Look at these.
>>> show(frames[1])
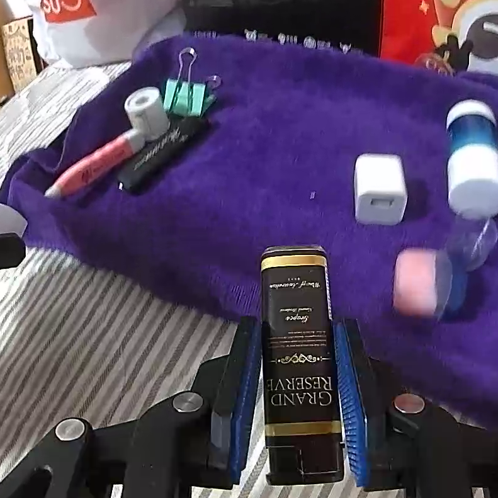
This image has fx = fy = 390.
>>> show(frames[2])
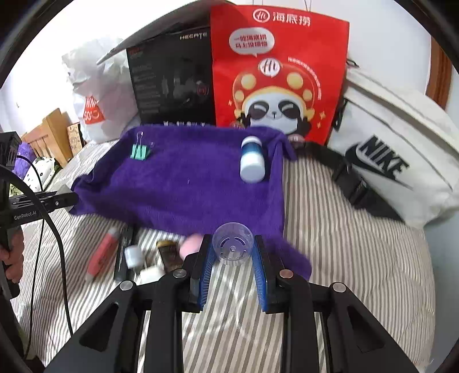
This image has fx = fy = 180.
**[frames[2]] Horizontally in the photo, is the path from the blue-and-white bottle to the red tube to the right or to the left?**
left

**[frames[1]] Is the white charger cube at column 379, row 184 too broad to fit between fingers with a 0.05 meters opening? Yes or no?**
No

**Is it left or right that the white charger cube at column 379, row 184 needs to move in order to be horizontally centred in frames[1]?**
left

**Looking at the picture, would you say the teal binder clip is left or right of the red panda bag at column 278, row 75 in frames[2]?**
left

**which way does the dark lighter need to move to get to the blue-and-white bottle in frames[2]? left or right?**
right

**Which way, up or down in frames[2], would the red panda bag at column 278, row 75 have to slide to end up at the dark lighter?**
down

